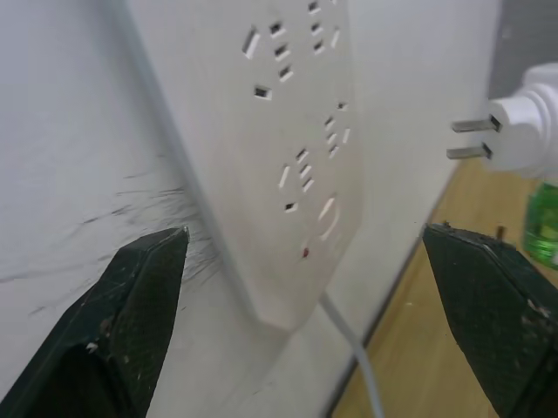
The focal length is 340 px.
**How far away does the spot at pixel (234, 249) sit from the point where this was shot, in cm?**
11.9 cm

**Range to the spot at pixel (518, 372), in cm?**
6.3 cm

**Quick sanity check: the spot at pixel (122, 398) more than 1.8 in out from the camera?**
yes

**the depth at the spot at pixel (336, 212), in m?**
0.159 m

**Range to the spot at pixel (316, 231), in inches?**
5.9 in

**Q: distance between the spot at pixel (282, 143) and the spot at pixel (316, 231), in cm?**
4.7 cm

